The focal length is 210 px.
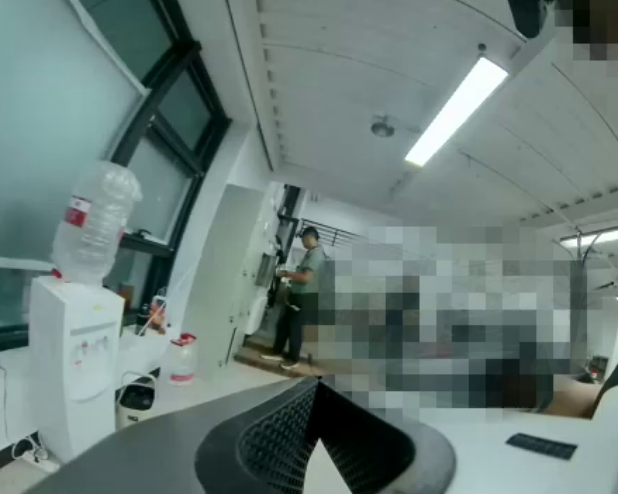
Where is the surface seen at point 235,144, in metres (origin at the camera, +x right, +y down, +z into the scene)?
(-0.779, -1.108, 2.139)

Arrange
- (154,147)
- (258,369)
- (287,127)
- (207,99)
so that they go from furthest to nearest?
(287,127) > (258,369) > (207,99) > (154,147)

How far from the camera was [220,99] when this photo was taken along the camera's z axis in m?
1.906

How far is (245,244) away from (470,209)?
130.90 inches

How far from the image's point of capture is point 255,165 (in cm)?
269.3

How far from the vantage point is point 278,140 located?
289.7 centimetres

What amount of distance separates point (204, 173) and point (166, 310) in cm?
136.6

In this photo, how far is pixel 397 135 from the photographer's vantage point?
2151mm

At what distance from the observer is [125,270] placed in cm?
155.9

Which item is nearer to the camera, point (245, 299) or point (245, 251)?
point (245, 251)

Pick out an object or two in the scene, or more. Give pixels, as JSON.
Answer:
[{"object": "dispenser", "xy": [68, 363]}]

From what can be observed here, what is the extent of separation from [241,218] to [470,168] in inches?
104.00

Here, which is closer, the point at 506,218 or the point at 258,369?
the point at 258,369

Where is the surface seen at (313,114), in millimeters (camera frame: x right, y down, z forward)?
(40, -1513, 2253)

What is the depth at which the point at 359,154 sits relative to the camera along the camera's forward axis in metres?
2.690

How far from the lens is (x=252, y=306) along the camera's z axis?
2.556 m

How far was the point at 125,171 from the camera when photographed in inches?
26.16

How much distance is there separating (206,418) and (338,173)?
351.6 cm
